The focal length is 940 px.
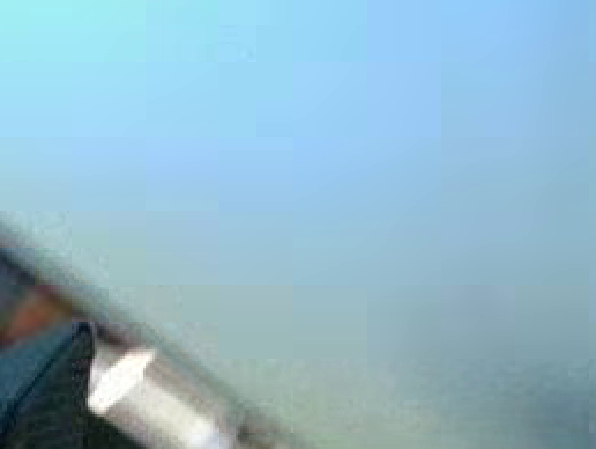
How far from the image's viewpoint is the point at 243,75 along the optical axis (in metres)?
0.237

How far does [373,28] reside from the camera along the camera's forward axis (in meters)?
0.206

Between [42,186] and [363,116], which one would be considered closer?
[363,116]

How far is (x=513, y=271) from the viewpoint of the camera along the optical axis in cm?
26.2

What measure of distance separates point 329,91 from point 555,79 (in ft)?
0.188

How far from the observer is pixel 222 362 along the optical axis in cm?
41.4

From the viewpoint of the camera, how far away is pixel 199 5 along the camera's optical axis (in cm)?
22.1

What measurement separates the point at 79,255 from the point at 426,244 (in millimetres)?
162

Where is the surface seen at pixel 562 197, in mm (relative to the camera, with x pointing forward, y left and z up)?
(228, -65, 7)

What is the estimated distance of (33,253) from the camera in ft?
1.274

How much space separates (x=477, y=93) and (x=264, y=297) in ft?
0.495

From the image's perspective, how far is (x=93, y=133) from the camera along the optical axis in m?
0.288

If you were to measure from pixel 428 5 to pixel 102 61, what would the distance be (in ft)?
0.329

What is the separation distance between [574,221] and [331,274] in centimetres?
9.5

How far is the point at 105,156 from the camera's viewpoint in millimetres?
297

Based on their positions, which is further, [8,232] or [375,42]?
[8,232]

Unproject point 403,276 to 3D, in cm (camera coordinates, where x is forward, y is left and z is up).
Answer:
(28.9, -3.3, -1.6)

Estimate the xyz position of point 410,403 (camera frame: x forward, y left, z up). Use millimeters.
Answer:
(368, -45, -71)

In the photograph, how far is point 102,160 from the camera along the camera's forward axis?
0.986 ft

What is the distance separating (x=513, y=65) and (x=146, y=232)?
171 millimetres
